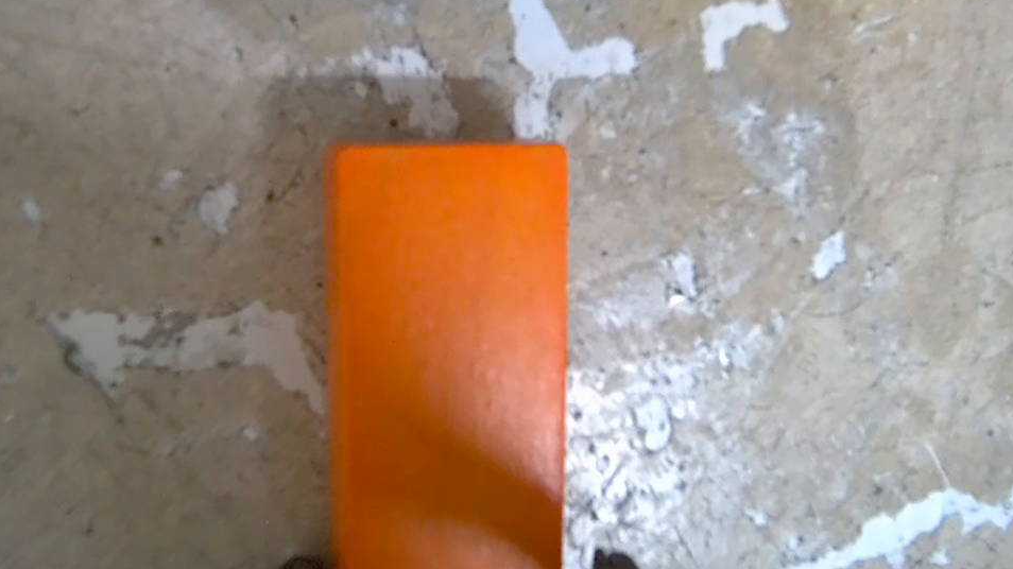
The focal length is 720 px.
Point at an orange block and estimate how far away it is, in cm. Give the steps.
Pixel: (447, 220)
Edges: (331, 493), (561, 493)
Size in the image = 561 − 331 = 230 px
True size ≈ 2.7 cm
Depth = focal length × true size ÷ size in the image = 720 × 2.7 ÷ 230 = 8.5 cm
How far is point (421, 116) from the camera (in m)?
0.096
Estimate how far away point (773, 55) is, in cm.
11.2
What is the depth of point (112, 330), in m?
0.088
